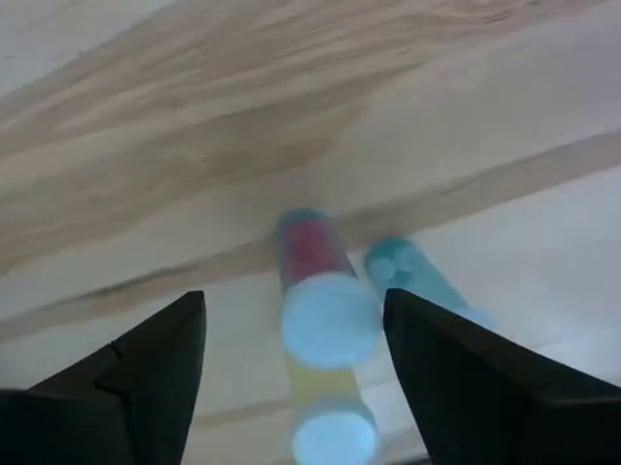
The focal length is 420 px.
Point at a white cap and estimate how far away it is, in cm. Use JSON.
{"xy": [331, 318], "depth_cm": 10.6}
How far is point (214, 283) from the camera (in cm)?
17.0
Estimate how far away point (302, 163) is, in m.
0.151
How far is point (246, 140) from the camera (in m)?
0.147
